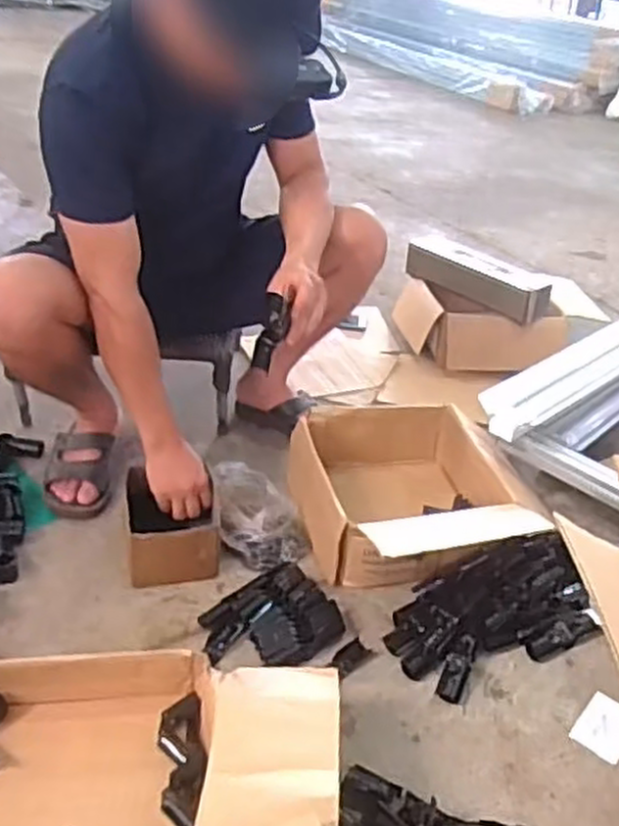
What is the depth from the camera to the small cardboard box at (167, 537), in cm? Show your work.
Edge pixels: (137, 466), (137, 588)
True size across the line of sight ≈ 18.9 cm
Size in pixels = 588 − 466 = 122 px
Focal length ≈ 790 px
Depth = focal length × true size ÷ size in pixels = 790 × 18.9 ÷ 122 = 122.4 cm
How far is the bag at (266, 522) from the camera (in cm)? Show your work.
Edge pixels: (233, 461), (265, 571)
True size across the line of sight ≈ 19.5 cm
Size in pixels = √((265 − 233)² + (571 − 461)²) = 115 px
Depth = focal length × true size ÷ size in pixels = 790 × 19.5 ÷ 115 = 134.0 cm
